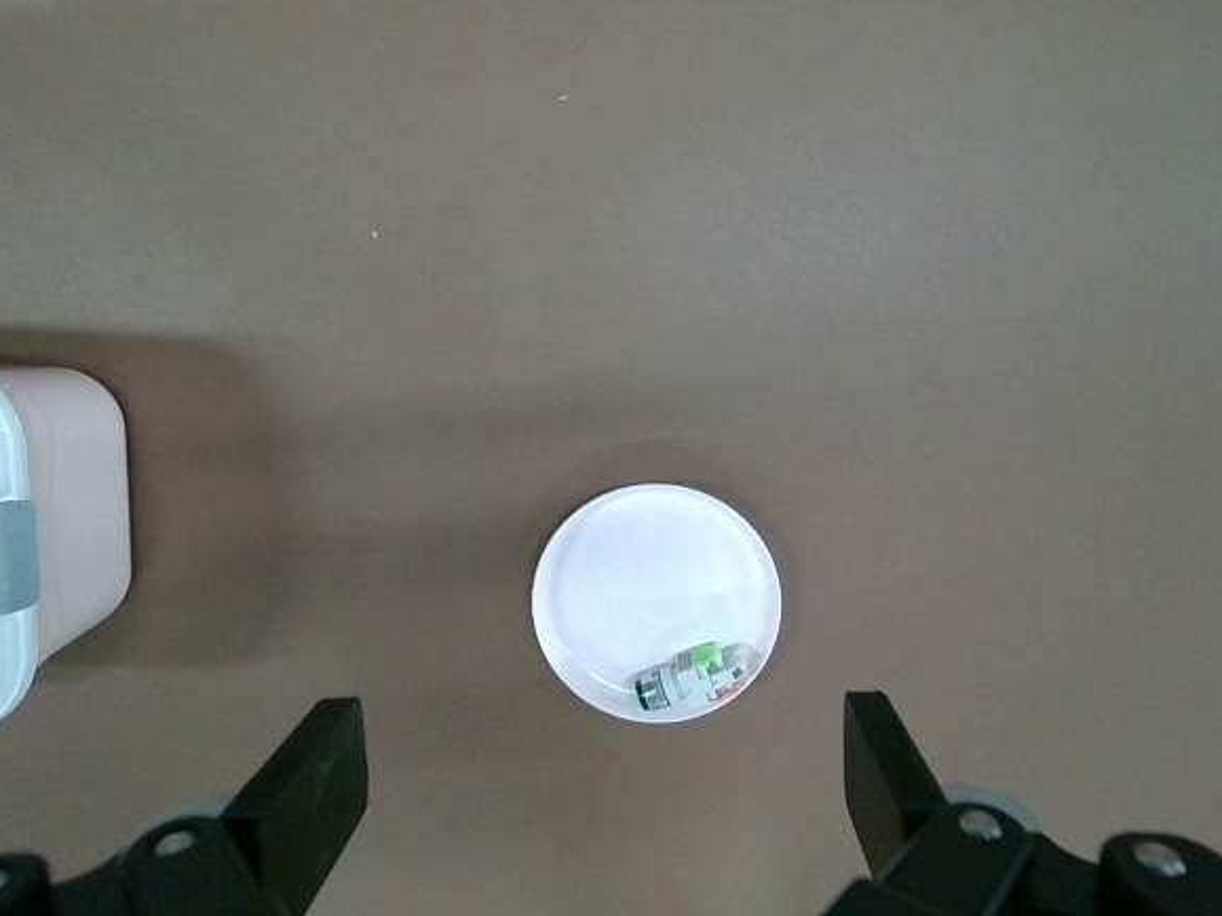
Question: How broad is the pink plate at (623,600)?
A. 125 millimetres
B. 84 millimetres
C. 186 millimetres
Answer: C.

